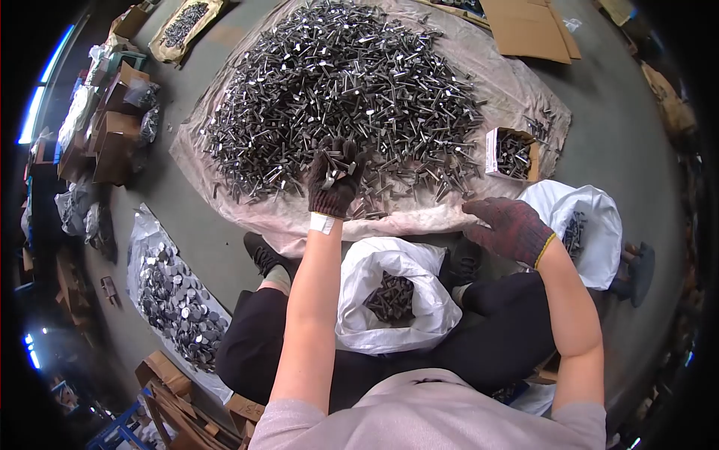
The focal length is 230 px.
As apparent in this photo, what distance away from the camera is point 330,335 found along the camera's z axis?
31.6 centimetres

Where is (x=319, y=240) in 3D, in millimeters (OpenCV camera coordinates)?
(-72, 20, 370)

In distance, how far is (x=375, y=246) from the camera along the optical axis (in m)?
0.544

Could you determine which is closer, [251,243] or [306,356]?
[306,356]

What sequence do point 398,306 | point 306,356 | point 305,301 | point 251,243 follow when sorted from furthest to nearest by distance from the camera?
point 251,243 > point 398,306 > point 305,301 > point 306,356

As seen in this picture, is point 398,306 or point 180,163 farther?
point 180,163

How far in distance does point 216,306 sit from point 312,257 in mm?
674

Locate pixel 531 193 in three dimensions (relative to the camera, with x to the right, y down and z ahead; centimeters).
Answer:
(45.4, -9.6, 49.4)

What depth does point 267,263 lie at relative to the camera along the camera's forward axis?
1.964 feet

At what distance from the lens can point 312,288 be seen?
0.332 meters

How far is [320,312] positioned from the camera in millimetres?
318

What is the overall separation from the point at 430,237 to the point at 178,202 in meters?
0.963

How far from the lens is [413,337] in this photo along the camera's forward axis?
1.466 feet

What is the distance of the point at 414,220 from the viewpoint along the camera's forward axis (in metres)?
0.605

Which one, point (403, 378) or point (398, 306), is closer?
point (403, 378)

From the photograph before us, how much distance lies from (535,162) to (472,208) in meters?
0.433

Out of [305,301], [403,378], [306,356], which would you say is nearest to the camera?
[306,356]

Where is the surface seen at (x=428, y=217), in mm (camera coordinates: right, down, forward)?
(177, -29, 608)

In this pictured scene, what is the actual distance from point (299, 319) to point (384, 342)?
222 mm

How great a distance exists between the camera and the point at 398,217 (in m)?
0.609

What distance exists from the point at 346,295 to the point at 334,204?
0.185m

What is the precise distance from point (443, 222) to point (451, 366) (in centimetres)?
36.4

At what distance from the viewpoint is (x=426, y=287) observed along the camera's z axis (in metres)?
0.397
